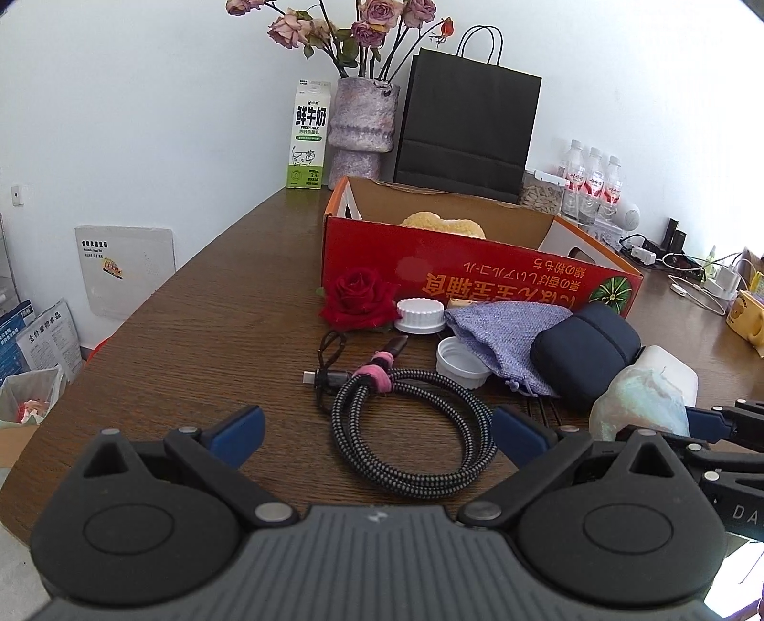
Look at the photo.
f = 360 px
Query: Width across the red rose, please. Use cm.
Result: 5.3 cm.
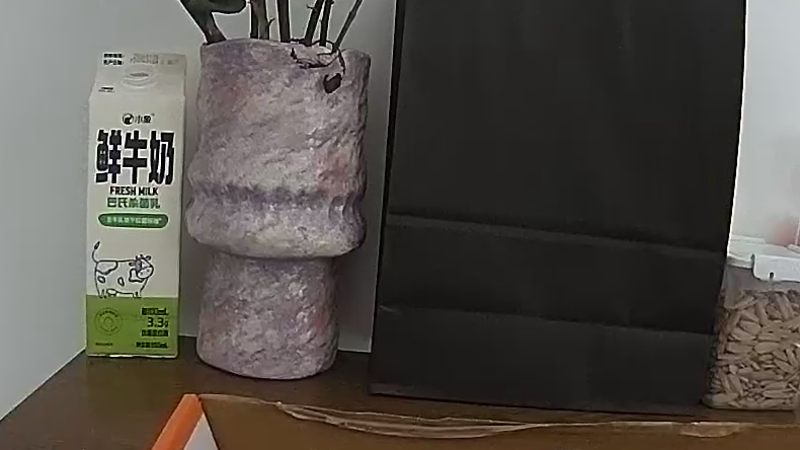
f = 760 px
Query: Width across the milk carton, please. Use cm.
Result: 7.1 cm.
